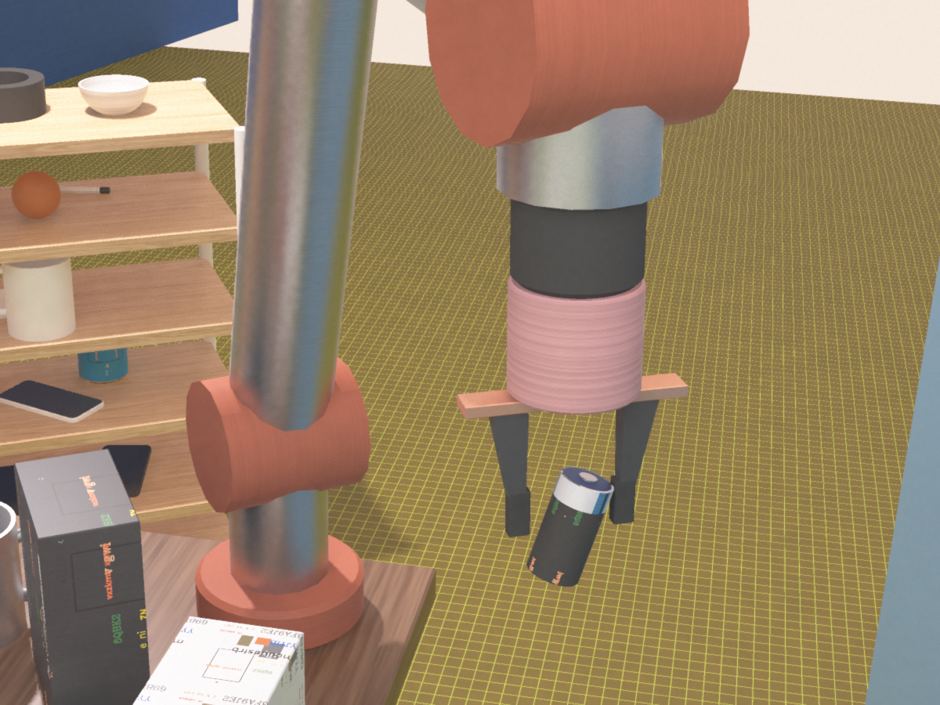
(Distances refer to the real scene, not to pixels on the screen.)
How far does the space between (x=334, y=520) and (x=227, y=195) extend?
1.732 m

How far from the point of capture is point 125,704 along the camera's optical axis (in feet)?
3.207

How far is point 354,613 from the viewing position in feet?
3.592

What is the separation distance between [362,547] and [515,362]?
6.095ft

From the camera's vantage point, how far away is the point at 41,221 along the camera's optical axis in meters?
2.140

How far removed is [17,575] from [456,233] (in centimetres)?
286.3

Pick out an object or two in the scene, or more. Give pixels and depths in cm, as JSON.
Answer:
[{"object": "box", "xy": [83, 580], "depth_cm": 93.1}]

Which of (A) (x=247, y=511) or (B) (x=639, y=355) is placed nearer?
(B) (x=639, y=355)

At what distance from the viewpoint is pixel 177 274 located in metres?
2.359

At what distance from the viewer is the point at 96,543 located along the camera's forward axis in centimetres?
92.4

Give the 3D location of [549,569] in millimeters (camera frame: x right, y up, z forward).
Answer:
(37, -101, 712)

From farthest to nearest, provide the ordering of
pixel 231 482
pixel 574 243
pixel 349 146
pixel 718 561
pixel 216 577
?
1. pixel 718 561
2. pixel 216 577
3. pixel 231 482
4. pixel 349 146
5. pixel 574 243

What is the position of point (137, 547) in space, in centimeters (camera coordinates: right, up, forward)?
(-20.2, -11.9, 93.6)

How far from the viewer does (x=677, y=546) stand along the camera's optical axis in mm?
2528

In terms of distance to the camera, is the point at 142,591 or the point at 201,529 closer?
the point at 142,591

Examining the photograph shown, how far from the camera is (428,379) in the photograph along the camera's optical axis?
308.6 centimetres

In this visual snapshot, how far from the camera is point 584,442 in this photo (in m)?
2.858
